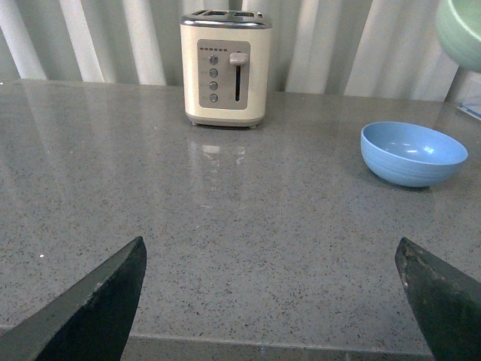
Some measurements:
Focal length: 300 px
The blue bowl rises 0.056 m from the countertop.
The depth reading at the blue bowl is 0.460 m.
